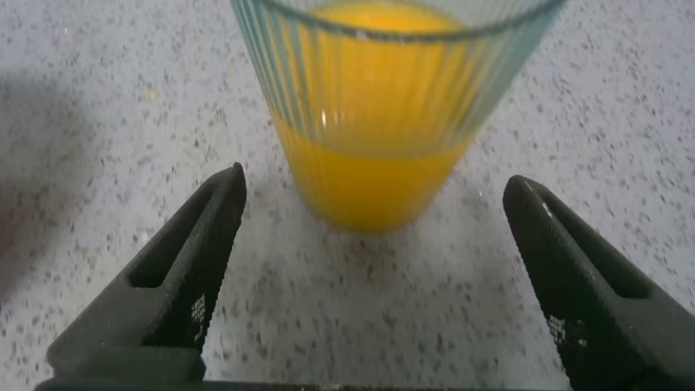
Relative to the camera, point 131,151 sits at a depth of 7.0 in.
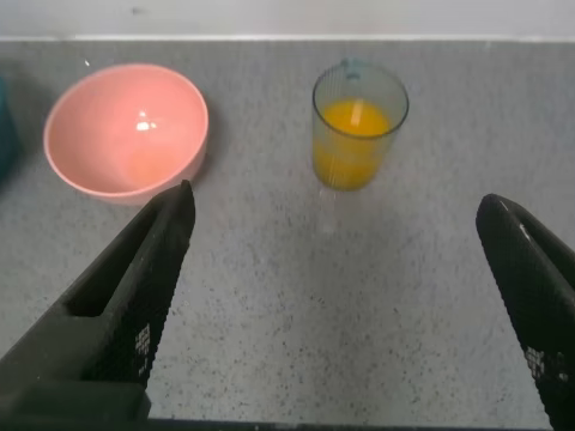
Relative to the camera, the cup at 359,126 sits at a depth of 14.6 in.
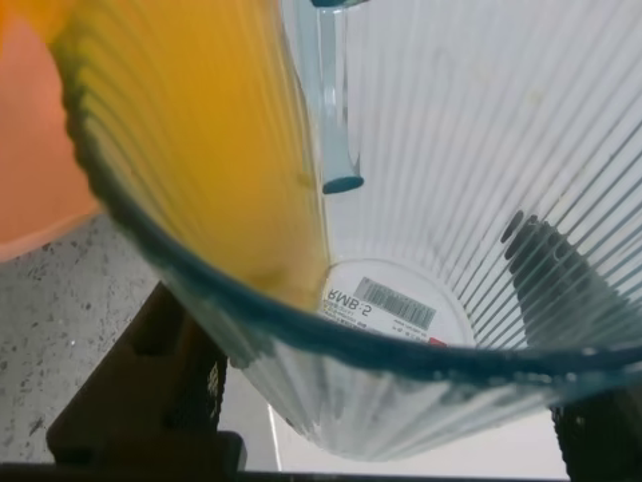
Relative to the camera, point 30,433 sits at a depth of 6.8 in.
